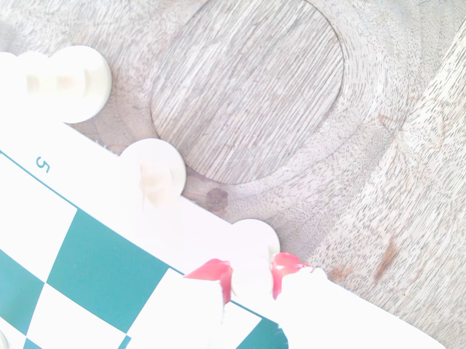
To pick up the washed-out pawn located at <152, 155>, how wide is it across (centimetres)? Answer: Looks like 1.5 cm.
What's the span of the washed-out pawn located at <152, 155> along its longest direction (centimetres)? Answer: Somewhere around 2.2 cm.
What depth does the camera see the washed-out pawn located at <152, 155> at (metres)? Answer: The camera is 0.116 m from the washed-out pawn located at <152, 155>.
